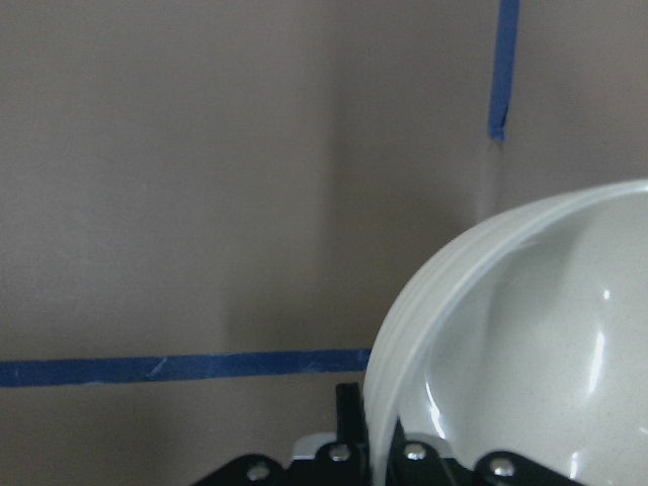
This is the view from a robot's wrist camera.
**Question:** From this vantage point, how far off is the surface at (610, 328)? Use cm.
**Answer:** I'd say 19.2 cm.

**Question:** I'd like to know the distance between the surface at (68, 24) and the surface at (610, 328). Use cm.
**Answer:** 23.4 cm or so.

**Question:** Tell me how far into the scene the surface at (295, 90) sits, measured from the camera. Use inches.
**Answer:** The surface at (295, 90) sits about 7.2 in away.

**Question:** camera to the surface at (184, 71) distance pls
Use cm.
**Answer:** 17.2 cm, roughly.

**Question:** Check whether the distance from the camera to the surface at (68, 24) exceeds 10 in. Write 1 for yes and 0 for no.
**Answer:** 0

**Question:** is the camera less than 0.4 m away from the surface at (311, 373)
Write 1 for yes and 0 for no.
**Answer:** 1

